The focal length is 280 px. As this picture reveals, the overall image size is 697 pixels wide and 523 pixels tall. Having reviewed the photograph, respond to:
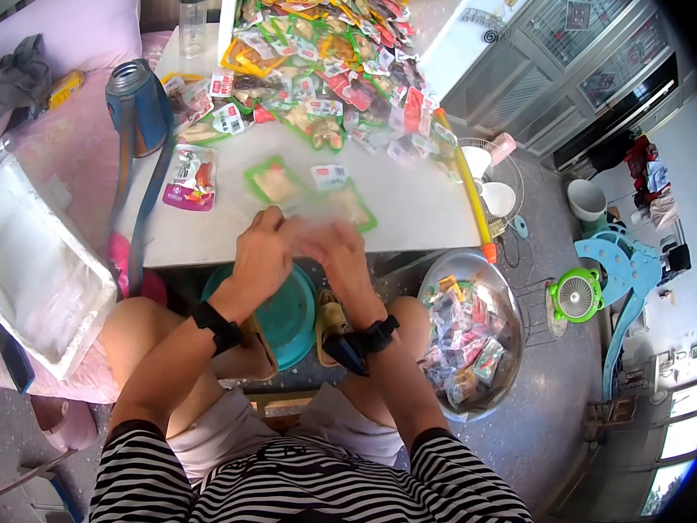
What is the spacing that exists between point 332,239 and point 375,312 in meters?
0.12

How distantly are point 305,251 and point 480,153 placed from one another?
0.96 m

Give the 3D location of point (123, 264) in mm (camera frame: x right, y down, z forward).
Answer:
(-333, 6, 314)

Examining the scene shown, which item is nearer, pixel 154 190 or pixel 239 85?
pixel 154 190

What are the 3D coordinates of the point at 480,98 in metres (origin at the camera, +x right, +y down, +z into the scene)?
(0.787, -0.918, 1.262)

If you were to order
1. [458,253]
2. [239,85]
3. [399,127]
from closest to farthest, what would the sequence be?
1. [239,85]
2. [399,127]
3. [458,253]

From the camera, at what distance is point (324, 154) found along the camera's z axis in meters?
0.52

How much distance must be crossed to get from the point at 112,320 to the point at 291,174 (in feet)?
1.25

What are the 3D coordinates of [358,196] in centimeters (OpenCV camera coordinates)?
(2.0, -12.0, 50.8)

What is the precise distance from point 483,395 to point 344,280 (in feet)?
3.36

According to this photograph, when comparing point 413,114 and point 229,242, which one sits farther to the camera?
point 413,114

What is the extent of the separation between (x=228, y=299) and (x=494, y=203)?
1.09 m

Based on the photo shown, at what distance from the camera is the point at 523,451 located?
45.77 inches

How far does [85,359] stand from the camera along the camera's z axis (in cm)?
28.2

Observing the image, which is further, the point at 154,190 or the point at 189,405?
the point at 154,190

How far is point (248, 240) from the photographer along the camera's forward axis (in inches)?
12.62

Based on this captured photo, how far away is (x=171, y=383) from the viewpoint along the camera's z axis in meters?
0.25

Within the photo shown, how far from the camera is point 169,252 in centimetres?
35.4

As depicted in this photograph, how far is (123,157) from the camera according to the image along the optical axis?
314 millimetres

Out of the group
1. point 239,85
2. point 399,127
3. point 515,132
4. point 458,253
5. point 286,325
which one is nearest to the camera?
point 239,85

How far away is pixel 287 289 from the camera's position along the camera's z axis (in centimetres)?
75.9

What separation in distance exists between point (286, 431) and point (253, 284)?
356mm

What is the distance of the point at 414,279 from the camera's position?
3.503 feet
